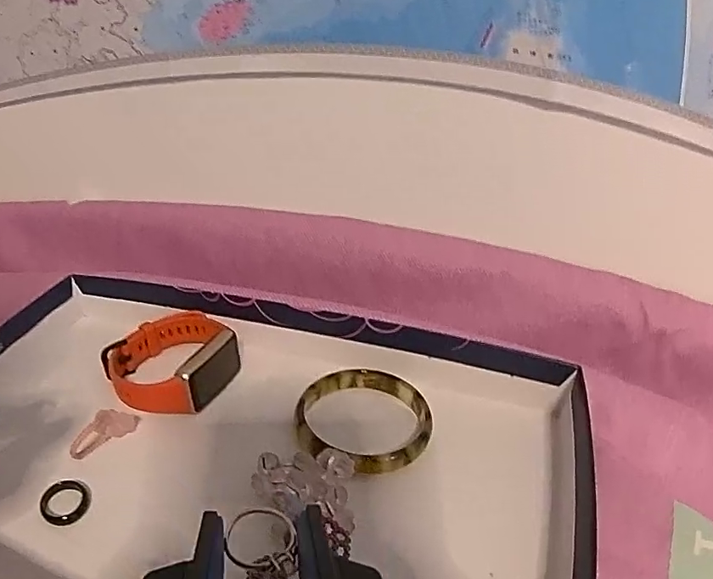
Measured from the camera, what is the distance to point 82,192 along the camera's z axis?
0.393 metres

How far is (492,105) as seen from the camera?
287 mm

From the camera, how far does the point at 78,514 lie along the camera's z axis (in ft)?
0.561

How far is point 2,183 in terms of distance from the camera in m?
0.411

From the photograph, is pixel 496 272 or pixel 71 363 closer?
pixel 71 363

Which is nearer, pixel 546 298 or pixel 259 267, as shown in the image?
pixel 546 298

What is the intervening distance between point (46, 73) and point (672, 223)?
461 mm

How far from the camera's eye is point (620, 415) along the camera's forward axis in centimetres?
23.5

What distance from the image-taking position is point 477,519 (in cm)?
18.8

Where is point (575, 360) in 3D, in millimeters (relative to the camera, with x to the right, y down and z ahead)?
(137, 38, 303)

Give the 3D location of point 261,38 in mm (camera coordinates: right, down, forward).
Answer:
(-52, -163, 302)

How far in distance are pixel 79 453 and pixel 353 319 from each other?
14.5 centimetres

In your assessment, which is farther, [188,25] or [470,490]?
[188,25]

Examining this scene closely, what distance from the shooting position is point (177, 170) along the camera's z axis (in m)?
0.362

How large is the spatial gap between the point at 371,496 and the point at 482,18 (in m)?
0.257

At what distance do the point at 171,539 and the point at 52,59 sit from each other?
0.374 m

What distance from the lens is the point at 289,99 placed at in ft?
1.044
